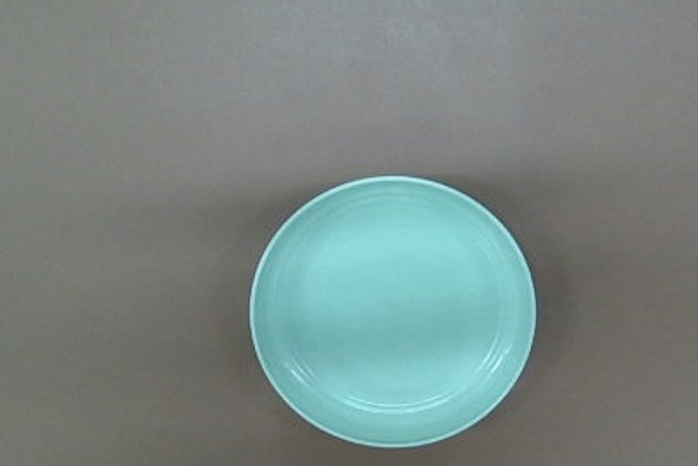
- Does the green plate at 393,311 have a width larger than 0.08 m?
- yes
